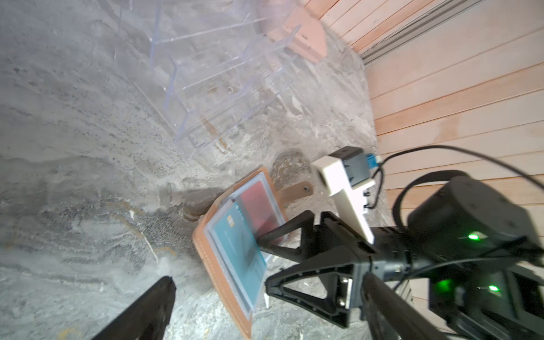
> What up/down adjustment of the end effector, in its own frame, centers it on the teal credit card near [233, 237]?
down: 5.5 cm
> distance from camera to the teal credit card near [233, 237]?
roughly 19.5 cm
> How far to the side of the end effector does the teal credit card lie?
left: 3.5 cm
